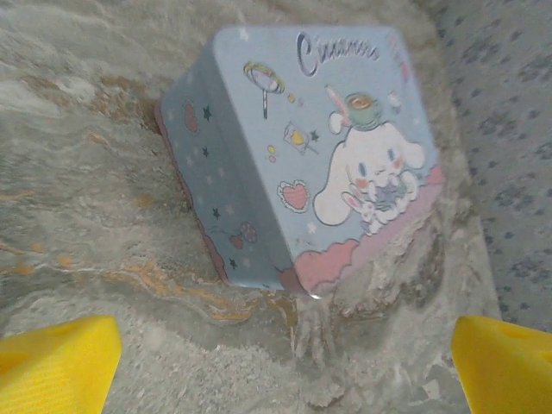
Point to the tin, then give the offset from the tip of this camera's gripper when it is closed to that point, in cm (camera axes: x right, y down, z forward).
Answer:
(310, 155), offset (1.4, -6.0, 7.4)

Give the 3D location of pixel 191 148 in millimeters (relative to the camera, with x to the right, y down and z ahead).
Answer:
(-47, -31, 178)

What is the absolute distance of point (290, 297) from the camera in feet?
0.797

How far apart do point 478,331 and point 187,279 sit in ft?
0.502

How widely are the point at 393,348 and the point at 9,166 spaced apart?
318 mm

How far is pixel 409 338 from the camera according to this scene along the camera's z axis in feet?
1.095

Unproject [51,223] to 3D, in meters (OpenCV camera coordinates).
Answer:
(-0.107, 0.008, 0.156)

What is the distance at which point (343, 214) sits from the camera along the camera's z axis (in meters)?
0.177

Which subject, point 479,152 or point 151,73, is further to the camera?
point 479,152

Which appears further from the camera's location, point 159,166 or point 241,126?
point 159,166

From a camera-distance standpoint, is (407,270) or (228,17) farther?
(407,270)

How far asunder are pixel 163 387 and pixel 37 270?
87 mm

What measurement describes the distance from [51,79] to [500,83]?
574 mm

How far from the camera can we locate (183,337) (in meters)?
0.189

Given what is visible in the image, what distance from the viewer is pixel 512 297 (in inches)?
21.40

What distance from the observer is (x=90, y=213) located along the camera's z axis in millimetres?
167

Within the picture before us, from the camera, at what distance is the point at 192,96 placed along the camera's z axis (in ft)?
0.526

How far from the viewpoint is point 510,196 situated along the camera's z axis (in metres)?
0.522
